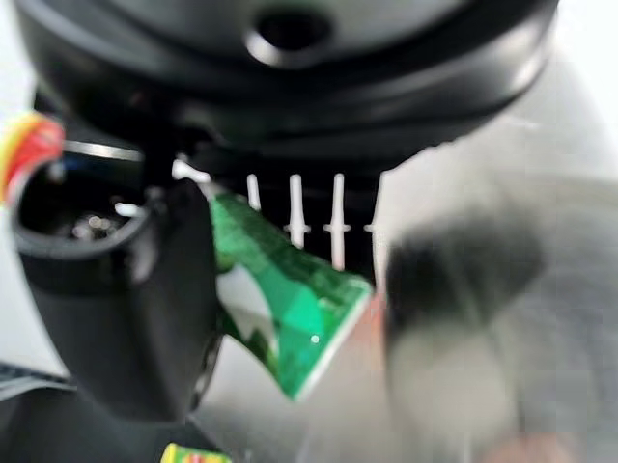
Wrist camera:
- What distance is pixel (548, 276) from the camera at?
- 5.6 in
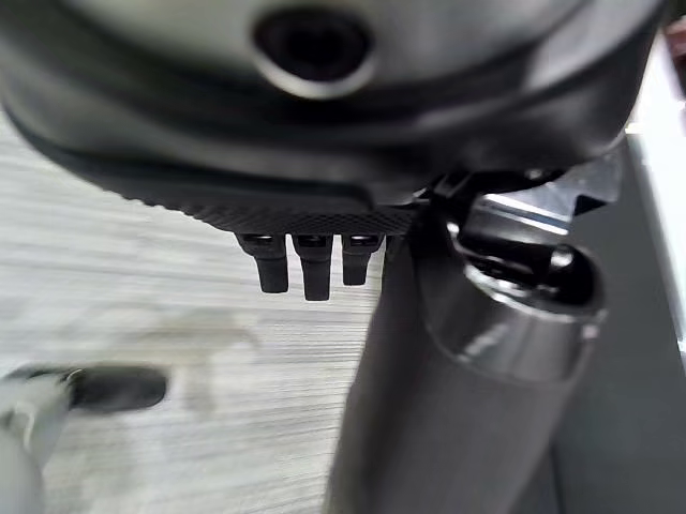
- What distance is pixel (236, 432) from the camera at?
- 22.6 in
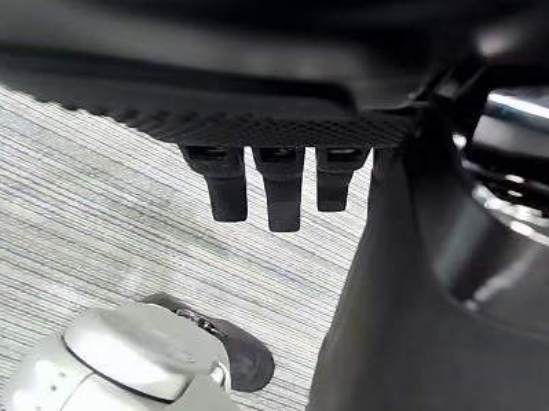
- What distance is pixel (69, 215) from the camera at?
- 21.3 in
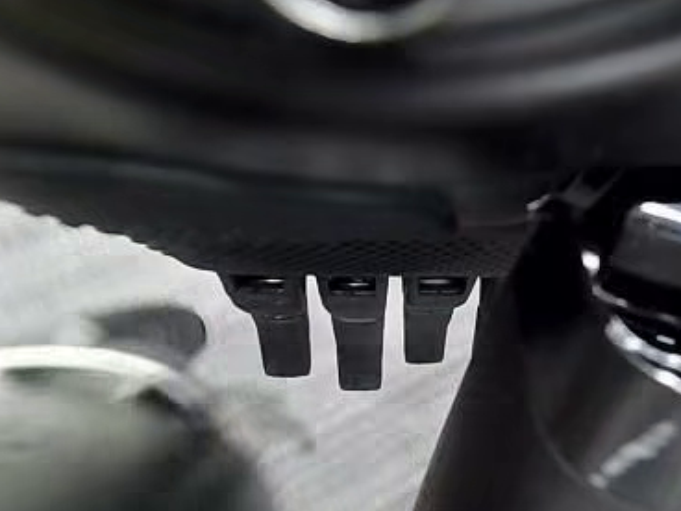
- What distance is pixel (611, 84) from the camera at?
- 1.9 in
